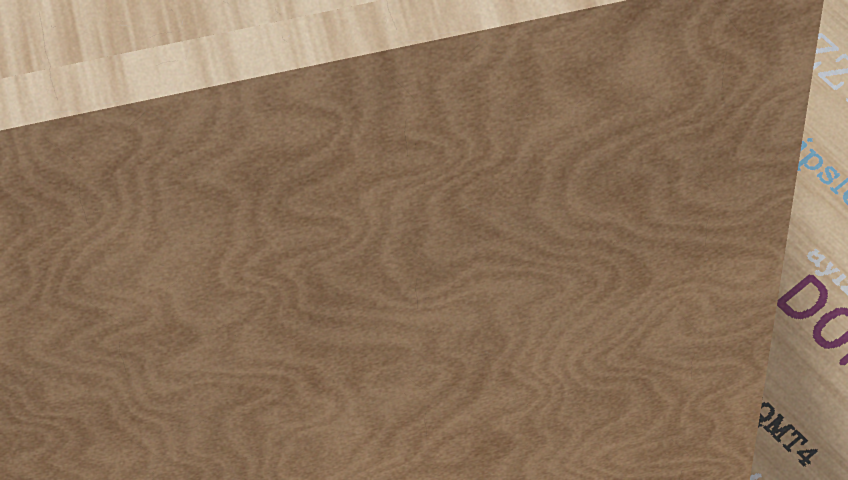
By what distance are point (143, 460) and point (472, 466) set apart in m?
0.081

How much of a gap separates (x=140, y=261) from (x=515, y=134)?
0.245 ft

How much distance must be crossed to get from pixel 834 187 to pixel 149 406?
262 mm

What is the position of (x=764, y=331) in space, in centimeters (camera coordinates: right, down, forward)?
(7.4, 2.0, 64.8)

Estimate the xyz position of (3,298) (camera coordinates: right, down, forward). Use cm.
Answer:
(-7.9, 1.1, 56.2)

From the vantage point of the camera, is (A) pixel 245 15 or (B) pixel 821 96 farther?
(B) pixel 821 96

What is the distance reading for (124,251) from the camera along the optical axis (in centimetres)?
55.7

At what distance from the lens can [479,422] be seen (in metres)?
0.655

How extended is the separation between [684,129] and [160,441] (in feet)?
0.452

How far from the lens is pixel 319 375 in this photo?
24.34 inches

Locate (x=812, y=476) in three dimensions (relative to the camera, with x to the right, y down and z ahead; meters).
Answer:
(0.100, 0.061, 0.767)

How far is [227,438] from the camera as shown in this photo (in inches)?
24.95

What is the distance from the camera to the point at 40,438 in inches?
24.19

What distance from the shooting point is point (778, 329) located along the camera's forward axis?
0.788 metres

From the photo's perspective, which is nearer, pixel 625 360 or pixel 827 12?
pixel 625 360

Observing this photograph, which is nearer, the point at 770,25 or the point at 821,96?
the point at 770,25

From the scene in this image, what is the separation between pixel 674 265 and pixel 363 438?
0.083m

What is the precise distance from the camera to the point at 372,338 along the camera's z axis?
2.000 feet

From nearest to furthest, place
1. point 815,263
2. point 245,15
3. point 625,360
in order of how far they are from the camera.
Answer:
1. point 245,15
2. point 625,360
3. point 815,263

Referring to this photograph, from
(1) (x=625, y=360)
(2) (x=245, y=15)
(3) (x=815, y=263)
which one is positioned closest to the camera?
(2) (x=245, y=15)

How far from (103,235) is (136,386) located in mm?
62

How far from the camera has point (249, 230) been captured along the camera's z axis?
56.1 centimetres

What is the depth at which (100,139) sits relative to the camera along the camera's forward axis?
0.522 meters
